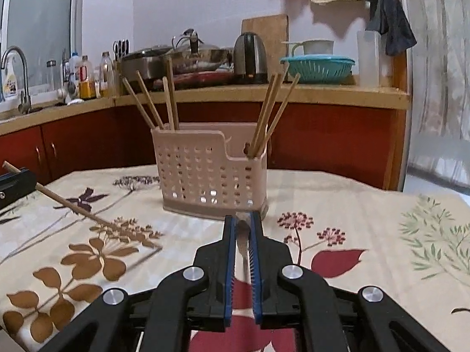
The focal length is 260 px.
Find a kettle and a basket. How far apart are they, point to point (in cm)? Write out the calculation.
Kettle: at (249, 48), depth ≈ 97.9 cm
Basket: at (207, 175), depth ≈ 39.1 cm
Offset across the image ≈ 47.8 cm
Depth offset = 97.9 - 39.1 = 58.8 cm
Distance = √(offset across the image² + depth offset²) = √(47.8² + 58.8²) = 75.8 cm
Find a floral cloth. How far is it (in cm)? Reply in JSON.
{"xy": [424, 249], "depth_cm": 27.7}
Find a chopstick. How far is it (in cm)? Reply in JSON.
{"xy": [146, 116], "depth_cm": 40.0}
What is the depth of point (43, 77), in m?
1.273
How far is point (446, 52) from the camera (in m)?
0.963
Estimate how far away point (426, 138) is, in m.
1.149
